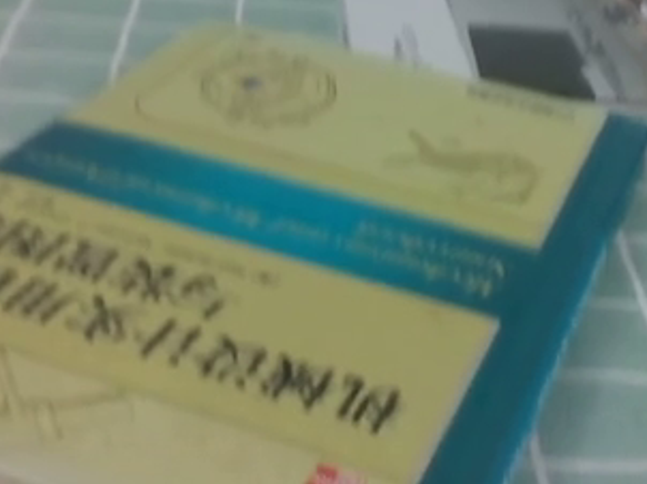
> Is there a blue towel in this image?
No
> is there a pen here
No
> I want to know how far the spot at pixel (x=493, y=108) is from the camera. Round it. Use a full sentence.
From where the picture was taken, the spot at pixel (x=493, y=108) is about 49 cm away.
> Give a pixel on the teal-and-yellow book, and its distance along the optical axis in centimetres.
(x=217, y=303), 37 cm
